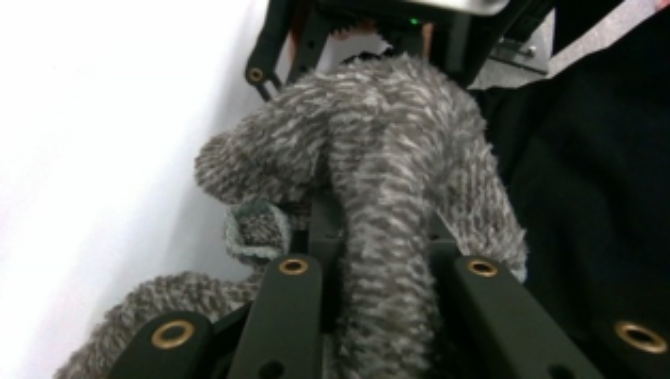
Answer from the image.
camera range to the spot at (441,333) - 6.8 cm
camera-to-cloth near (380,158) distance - 7.8 cm
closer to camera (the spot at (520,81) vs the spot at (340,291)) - the spot at (340,291)
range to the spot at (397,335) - 6.5 cm
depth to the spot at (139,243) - 16.4 cm
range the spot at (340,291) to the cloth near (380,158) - 3.1 cm
